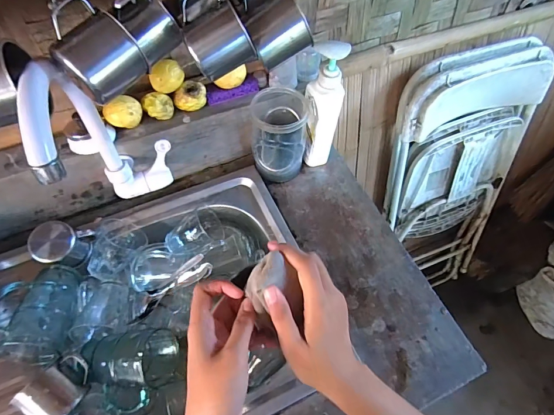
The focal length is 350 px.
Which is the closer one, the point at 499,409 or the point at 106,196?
the point at 106,196

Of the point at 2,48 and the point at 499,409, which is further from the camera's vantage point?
the point at 499,409

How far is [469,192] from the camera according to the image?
1034mm

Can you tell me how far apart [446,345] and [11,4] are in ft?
2.492

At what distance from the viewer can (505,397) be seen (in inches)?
50.00

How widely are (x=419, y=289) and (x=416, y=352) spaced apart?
100 millimetres

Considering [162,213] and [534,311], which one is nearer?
[162,213]

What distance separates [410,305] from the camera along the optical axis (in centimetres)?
54.3

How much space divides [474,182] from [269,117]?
0.710 metres

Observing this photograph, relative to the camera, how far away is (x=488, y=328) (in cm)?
133.6

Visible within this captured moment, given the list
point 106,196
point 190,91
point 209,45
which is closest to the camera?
point 209,45

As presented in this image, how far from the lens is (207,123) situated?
0.614 meters

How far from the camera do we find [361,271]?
576 mm

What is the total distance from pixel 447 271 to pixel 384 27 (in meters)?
1.117

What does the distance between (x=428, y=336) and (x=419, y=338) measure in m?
0.015

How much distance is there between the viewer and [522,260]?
1327 millimetres

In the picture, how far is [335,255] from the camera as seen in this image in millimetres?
589

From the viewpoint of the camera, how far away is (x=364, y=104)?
819 millimetres

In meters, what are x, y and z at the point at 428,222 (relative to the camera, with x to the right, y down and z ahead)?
(0.477, 0.049, 1.077)

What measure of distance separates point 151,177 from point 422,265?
4.120 feet

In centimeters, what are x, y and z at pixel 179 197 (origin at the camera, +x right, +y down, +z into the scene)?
(-18.1, -1.8, 64.8)

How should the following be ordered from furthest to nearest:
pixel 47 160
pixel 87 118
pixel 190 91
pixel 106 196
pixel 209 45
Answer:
1. pixel 106 196
2. pixel 190 91
3. pixel 87 118
4. pixel 209 45
5. pixel 47 160

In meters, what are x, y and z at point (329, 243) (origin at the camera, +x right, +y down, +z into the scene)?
(0.092, 0.063, 0.601)
